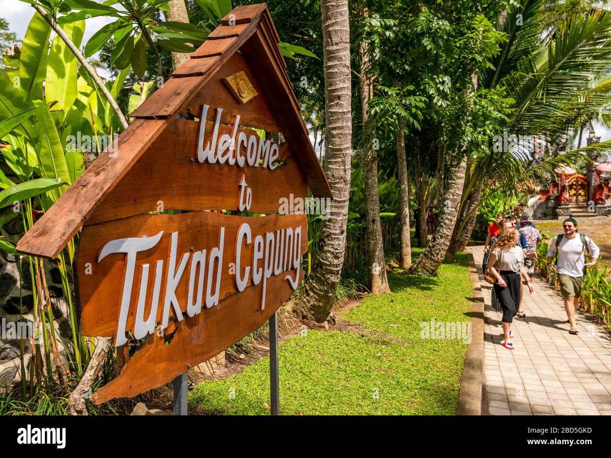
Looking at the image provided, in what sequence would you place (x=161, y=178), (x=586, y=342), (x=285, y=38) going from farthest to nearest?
(x=285, y=38)
(x=586, y=342)
(x=161, y=178)

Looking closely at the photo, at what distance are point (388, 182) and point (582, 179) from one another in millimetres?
25288

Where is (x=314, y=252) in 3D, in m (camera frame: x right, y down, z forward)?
(0.16, 0.40, 7.32)

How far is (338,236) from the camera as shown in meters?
5.83

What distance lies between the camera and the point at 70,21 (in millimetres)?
2345

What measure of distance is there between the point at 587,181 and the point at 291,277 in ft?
107

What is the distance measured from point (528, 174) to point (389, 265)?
4.61m

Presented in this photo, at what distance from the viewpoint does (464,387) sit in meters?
4.41

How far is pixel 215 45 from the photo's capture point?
183cm

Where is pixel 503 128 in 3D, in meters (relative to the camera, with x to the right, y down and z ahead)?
(4.53, -2.29, 9.85)

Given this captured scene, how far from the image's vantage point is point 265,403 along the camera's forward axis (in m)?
3.90

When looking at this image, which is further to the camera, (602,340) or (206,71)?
(602,340)

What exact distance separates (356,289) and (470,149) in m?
3.24

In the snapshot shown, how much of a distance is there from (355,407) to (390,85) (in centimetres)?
527

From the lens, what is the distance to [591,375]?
497cm

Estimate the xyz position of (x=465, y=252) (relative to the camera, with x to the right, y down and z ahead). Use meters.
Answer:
(5.57, 0.83, 14.97)

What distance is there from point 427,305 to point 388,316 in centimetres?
118

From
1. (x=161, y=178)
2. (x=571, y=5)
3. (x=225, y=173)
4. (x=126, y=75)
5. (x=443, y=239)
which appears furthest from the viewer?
(x=571, y=5)

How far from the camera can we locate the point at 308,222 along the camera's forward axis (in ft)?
22.9

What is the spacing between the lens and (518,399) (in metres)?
4.42

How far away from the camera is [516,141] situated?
34.9ft

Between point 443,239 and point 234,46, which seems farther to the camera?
point 443,239

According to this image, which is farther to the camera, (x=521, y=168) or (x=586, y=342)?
(x=521, y=168)
